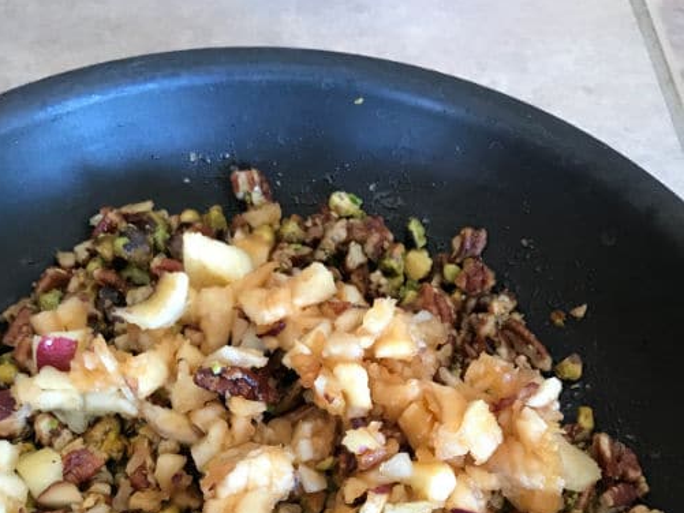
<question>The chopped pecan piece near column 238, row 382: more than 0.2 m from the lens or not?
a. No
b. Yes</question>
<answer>b. Yes</answer>
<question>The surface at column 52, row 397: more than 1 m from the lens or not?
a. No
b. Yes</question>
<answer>a. No</answer>
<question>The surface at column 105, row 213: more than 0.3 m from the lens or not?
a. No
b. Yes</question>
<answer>b. Yes</answer>
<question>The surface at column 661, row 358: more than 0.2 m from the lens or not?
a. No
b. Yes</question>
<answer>b. Yes</answer>
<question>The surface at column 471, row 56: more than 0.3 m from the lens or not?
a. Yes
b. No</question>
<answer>a. Yes</answer>
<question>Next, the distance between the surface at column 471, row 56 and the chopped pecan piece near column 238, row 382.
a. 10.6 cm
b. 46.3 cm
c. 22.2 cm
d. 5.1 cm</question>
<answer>c. 22.2 cm</answer>
